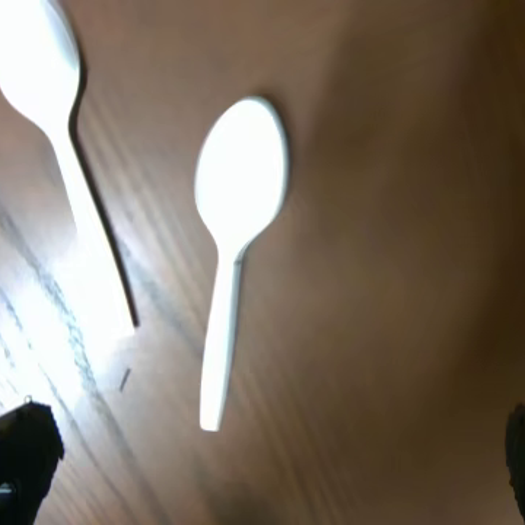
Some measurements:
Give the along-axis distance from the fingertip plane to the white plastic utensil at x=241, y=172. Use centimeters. About 14.2 centimeters
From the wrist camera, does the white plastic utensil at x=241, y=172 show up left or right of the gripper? Left
